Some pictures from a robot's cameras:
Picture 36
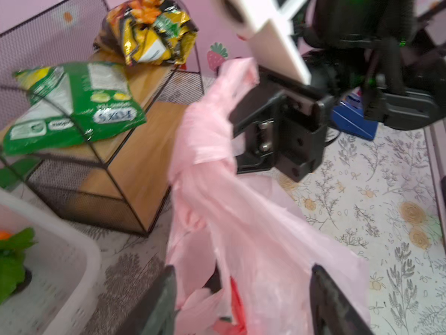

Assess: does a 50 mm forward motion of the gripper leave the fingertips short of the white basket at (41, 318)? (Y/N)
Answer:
Y
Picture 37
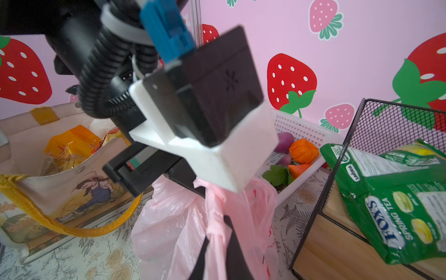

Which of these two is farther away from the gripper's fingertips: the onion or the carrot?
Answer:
the onion
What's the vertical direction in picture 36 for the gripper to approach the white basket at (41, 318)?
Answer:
down
